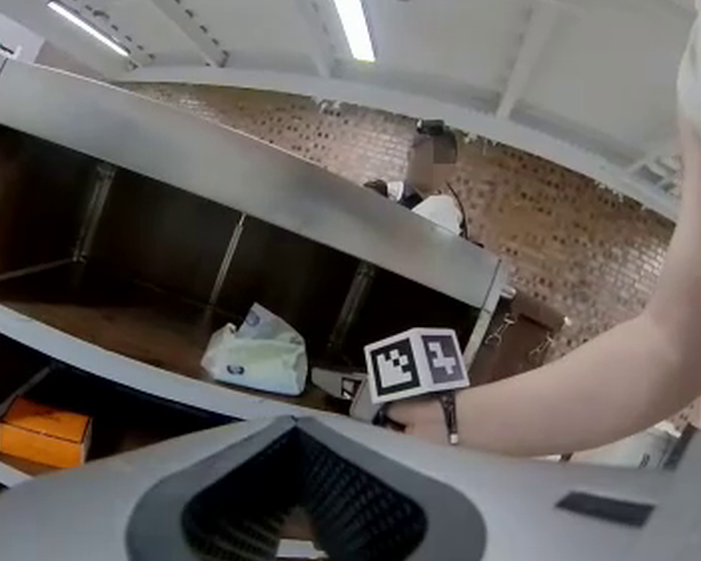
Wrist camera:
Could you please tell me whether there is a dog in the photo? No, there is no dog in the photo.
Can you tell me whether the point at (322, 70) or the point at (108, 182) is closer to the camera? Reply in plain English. The nearer one is the point at (108, 182).
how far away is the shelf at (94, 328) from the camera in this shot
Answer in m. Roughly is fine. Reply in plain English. 0.3 m or so.
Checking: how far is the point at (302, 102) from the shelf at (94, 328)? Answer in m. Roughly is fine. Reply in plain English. Around 2.9 m.
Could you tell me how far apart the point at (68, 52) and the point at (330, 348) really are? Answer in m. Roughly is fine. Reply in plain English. That's roughly 4.4 m.
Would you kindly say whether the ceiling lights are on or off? The ceiling lights are on.
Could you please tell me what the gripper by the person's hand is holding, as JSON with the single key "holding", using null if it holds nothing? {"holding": null}
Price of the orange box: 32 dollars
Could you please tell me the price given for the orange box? 32 dollars
